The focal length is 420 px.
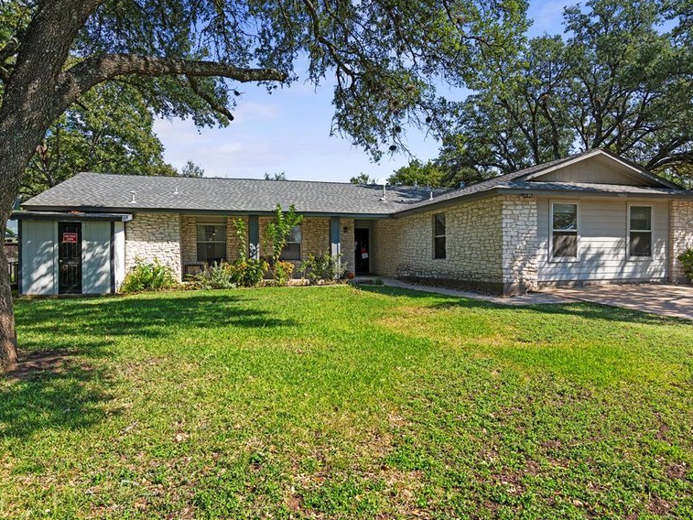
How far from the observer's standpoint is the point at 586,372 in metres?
4.46

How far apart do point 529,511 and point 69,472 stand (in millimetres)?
2763

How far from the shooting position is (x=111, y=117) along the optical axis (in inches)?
902

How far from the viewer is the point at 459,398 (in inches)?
149

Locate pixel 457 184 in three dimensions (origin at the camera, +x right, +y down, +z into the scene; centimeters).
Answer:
(766, -523, 2956)

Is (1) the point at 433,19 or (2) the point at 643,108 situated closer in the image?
(1) the point at 433,19

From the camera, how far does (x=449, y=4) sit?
303 inches

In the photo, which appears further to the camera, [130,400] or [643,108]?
[643,108]

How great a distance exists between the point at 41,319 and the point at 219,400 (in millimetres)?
5699

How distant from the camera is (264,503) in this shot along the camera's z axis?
236 centimetres

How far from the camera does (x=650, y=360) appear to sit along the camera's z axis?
192 inches

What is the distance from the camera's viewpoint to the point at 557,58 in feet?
72.7

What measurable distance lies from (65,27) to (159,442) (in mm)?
4483

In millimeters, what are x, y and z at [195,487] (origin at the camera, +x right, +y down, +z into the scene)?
(-906, 1363, 2478)

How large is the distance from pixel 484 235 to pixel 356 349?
7404 mm

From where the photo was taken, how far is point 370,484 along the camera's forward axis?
256cm

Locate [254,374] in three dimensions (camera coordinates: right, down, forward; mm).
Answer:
(-976, 1210, 4385)

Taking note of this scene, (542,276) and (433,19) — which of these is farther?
(542,276)

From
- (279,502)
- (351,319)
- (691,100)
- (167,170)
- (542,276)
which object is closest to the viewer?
(279,502)

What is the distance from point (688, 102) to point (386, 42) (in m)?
14.4

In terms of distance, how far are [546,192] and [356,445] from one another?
9.73 meters

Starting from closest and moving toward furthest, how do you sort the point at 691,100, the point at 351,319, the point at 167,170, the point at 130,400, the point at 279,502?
the point at 279,502 → the point at 130,400 → the point at 351,319 → the point at 691,100 → the point at 167,170

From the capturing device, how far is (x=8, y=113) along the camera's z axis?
431cm
